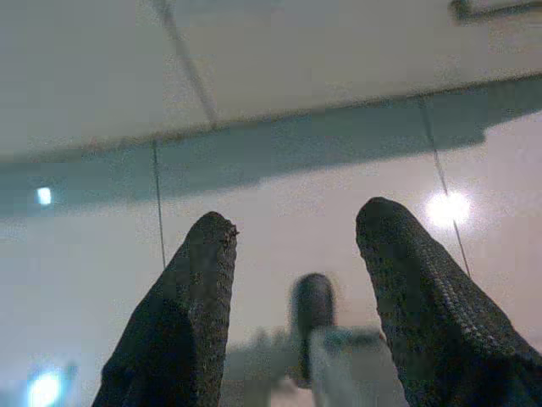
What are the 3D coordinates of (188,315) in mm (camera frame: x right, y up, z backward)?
(-16, -21, -64)

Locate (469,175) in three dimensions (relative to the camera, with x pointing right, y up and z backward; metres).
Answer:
(0.380, 0.052, -0.667)

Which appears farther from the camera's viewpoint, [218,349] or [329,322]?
[329,322]

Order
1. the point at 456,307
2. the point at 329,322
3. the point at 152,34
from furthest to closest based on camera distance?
the point at 329,322, the point at 152,34, the point at 456,307

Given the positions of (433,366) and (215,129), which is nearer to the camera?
(433,366)

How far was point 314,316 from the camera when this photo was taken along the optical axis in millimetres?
588

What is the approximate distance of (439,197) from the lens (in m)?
0.660

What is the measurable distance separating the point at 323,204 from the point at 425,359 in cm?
59.7

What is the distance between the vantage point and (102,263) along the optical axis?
64.9 centimetres

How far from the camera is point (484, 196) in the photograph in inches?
25.86

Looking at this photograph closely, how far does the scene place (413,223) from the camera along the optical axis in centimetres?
8.0

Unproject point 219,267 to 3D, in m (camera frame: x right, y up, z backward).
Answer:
(-0.012, -0.015, -0.079)

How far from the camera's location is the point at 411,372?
0.070 metres

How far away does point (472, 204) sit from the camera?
65.6 cm

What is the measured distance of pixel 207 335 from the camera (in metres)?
0.069

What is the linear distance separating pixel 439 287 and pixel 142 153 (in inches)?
26.97

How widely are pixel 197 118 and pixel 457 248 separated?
0.539 metres

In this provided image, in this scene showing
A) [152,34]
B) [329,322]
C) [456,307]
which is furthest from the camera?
[329,322]

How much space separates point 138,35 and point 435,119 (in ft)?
1.861

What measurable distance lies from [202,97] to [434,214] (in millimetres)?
473

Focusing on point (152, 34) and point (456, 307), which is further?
point (152, 34)

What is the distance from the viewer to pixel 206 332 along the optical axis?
68 millimetres
